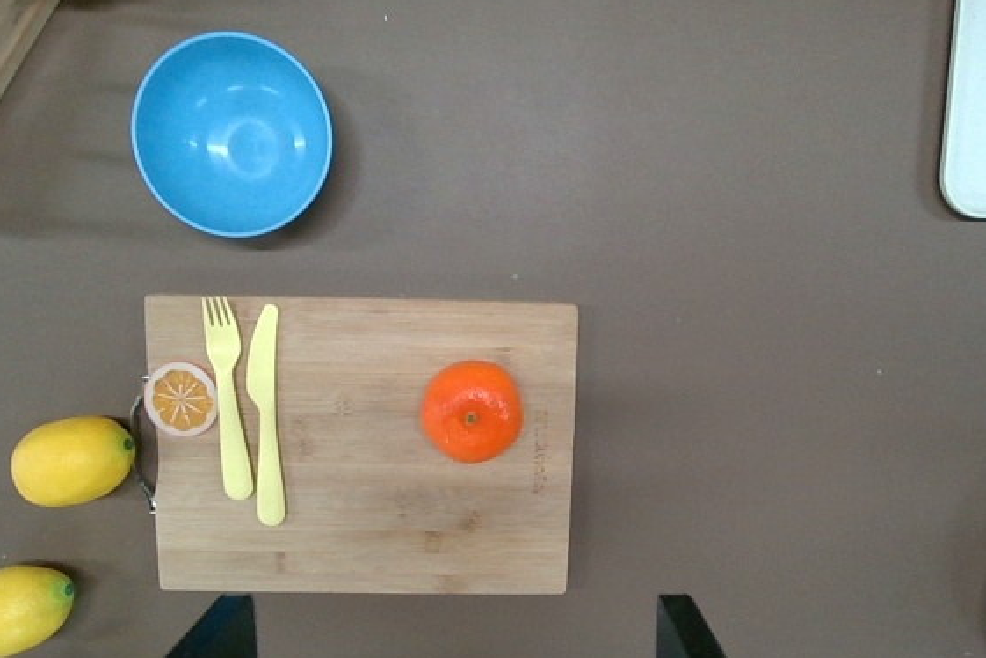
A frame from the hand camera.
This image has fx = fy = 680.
Operator: How much is the width of the orange at (470, 405)?
Robot: 7.3 centimeters
